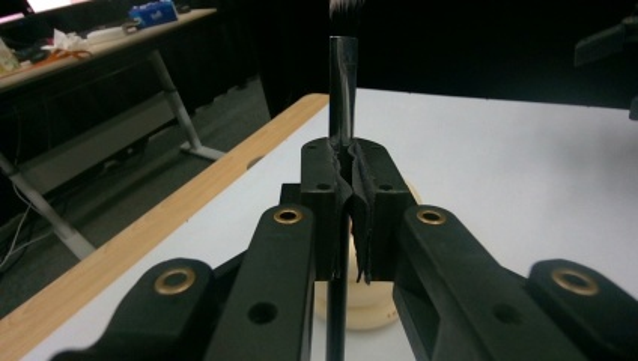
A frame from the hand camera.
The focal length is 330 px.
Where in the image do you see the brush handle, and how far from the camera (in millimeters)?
(342, 89), 105 millimetres
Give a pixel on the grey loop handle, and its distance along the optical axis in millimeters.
I can't answer that: there isn't a grey loop handle in the photo.
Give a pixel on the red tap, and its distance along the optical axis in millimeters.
This photo doesn't show any red tap.
